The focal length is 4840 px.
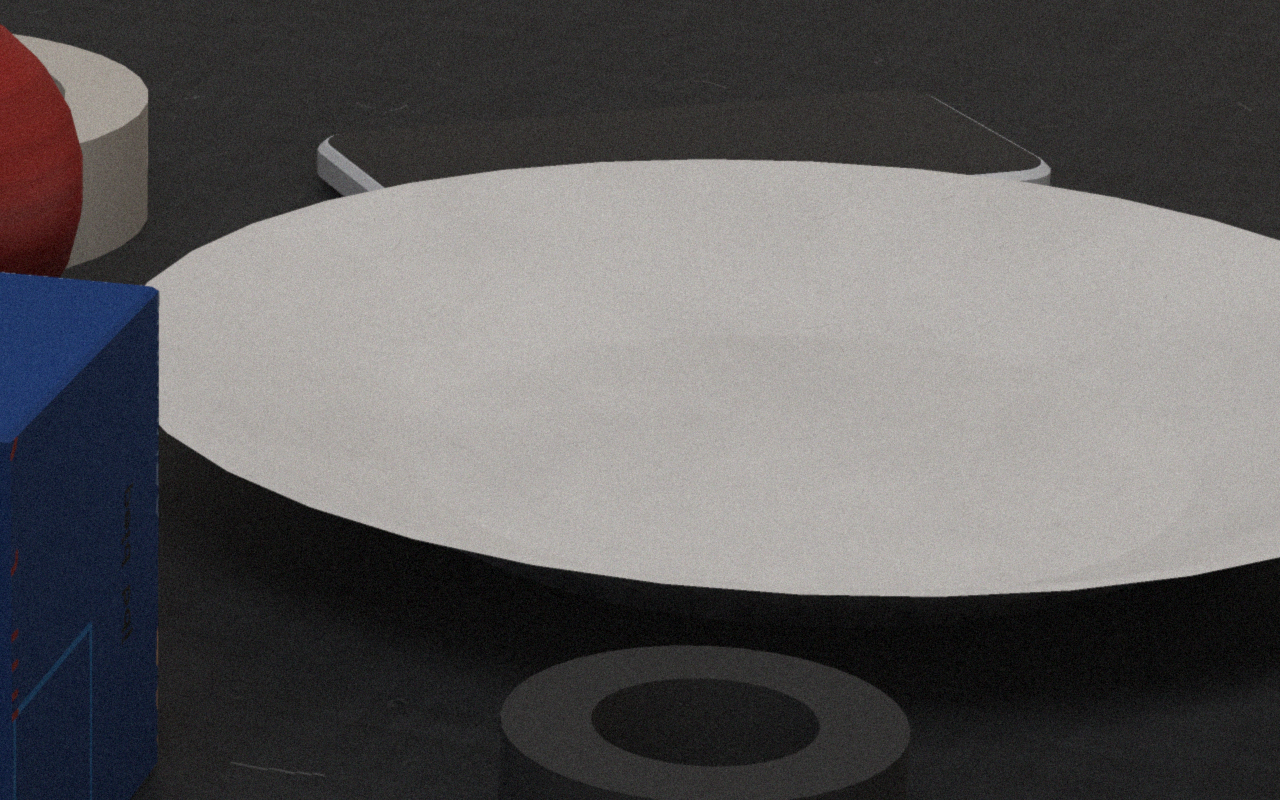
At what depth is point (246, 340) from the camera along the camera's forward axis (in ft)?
2.75

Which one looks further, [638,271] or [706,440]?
[638,271]

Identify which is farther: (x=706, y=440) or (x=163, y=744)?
(x=706, y=440)

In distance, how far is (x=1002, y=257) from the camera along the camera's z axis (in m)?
0.91

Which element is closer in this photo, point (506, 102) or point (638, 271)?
point (638, 271)

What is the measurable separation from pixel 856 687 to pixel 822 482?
0.424 ft

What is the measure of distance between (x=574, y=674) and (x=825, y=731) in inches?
1.55

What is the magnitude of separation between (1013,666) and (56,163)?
0.670 ft

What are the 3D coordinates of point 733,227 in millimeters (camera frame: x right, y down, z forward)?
(18, -33, 914)

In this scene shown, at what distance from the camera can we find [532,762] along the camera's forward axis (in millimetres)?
658

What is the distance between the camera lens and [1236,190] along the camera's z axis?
1007 millimetres

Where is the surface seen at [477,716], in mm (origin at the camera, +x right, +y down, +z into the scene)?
(-24, 47, 722)

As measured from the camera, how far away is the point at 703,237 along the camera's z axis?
2.988 ft

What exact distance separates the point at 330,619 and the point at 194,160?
261 millimetres

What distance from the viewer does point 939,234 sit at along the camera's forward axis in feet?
2.99

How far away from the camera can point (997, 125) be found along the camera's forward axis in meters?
1.05

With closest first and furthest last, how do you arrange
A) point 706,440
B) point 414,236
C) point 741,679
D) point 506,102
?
point 741,679, point 706,440, point 414,236, point 506,102

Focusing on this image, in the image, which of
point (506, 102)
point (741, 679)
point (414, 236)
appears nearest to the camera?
point (741, 679)

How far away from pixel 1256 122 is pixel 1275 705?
34.1cm

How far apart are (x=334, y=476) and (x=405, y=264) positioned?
0.10 m

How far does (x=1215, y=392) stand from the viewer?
0.85 metres

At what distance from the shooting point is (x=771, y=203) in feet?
3.02

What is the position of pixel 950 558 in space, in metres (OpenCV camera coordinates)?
(0.050, 0.026, 0.781)
